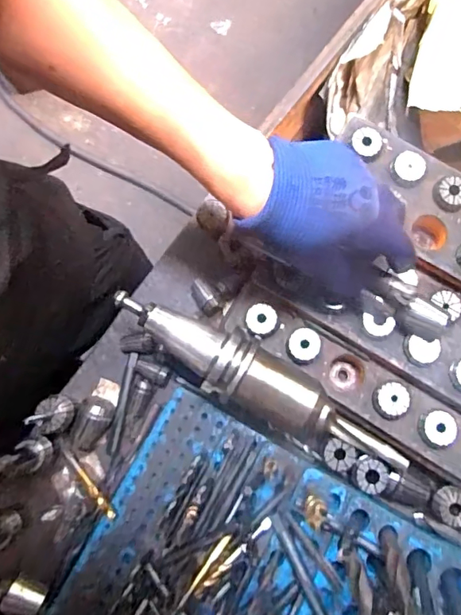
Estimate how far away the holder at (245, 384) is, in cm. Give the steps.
Endpoints: (116, 295), (405, 472)
Real span ≈ 29.5 cm
Span in the image = sqrt((405 - 116)^2 + (472 - 295)^2) = 339 px
Focal length ≈ 500 px
Distance from the camera = focal length * real span / span in the image = 500 * 29.5 / 339 = 43.5 cm
